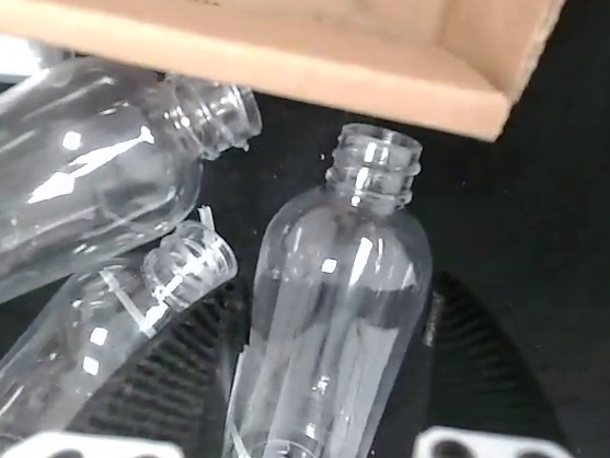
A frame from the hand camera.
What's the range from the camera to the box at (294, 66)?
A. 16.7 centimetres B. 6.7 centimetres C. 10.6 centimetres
B
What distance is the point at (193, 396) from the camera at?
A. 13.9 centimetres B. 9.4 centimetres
B
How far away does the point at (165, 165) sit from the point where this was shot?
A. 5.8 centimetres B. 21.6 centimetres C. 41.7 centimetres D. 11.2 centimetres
D
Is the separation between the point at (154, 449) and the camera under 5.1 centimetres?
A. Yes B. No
B
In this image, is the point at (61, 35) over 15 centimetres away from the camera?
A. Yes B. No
B
